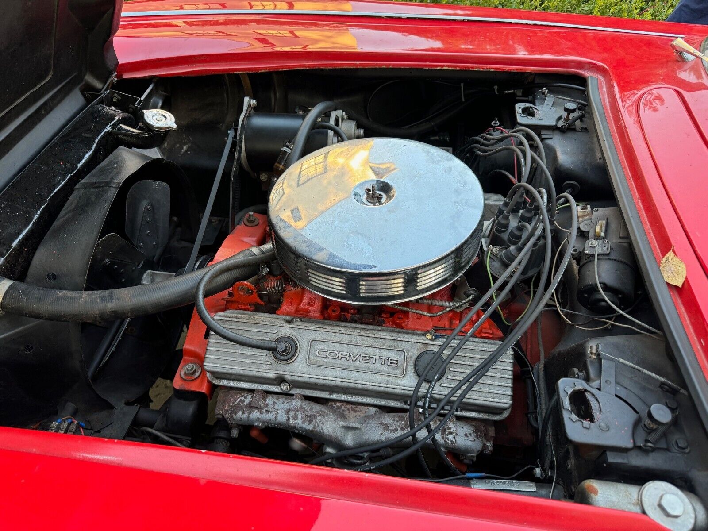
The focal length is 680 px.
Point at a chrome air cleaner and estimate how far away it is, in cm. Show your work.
Position in the image: (377, 221)
Opposite edges: (271, 225), (481, 214)
Size in pixels = √((481 - 271)² + (225 - 214)²) = 210 px
Actual size ≈ 34.5 cm
Depth = focal length · actual size / size in pixels = 680 · 34.5 / 210 = 111.7 cm
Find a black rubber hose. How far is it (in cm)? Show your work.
Position in the image: (221, 329)
Opposite edges: (198, 284), (282, 354)
Size in pixels = √((282 - 198)² + (354 - 284)²) = 109 px
Actual size ≈ 17.4 cm
Depth = focal length · actual size / size in pixels = 680 · 17.4 / 109 = 108.6 cm
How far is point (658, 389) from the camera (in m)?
1.01
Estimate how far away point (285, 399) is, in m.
1.14
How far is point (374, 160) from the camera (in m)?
1.21
